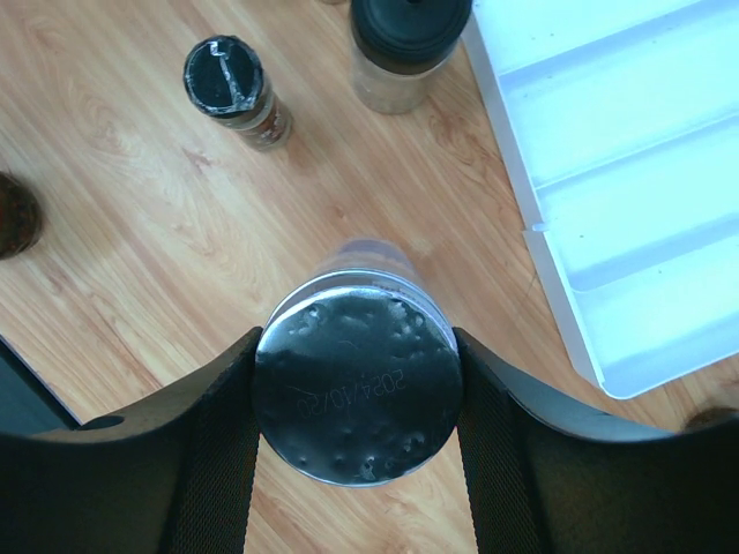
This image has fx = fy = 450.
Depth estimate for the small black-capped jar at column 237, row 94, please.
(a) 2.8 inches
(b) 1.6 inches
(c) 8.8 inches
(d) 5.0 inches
(c) 8.8 inches

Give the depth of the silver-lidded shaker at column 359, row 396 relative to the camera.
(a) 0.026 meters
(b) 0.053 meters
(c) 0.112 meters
(c) 0.112 meters

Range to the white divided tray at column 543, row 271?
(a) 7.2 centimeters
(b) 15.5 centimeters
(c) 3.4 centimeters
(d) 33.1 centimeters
(d) 33.1 centimeters

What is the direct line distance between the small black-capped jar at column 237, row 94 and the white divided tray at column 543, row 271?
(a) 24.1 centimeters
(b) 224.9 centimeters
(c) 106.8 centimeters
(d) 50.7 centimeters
(a) 24.1 centimeters

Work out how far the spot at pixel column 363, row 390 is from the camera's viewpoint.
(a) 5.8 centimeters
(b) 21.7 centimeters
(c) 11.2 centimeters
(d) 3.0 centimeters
(c) 11.2 centimeters

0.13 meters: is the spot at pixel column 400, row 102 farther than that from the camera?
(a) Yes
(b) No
(a) Yes

